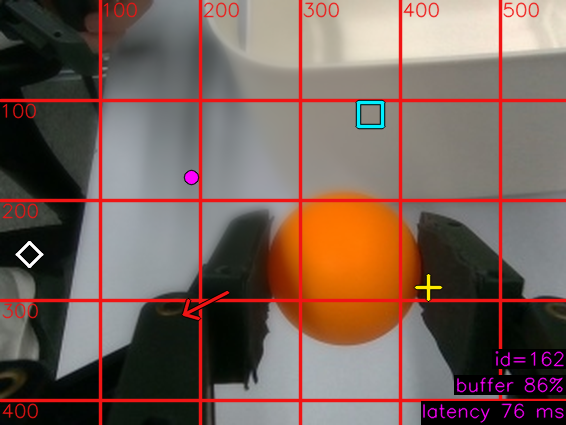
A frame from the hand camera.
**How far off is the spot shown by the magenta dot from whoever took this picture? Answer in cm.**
29.1 cm.

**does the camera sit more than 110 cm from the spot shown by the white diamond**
no

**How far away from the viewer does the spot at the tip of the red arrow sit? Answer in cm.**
6.5 cm or so.

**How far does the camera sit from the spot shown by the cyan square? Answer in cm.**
Roughly 15.5 cm from the viewpoint.

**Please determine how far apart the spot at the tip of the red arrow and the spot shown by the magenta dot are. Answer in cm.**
My estimate is 23.5 cm.

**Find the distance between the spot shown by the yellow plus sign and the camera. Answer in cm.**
The camera is 8.6 cm from the spot shown by the yellow plus sign.

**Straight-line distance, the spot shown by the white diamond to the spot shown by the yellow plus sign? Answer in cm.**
About 52.8 cm.

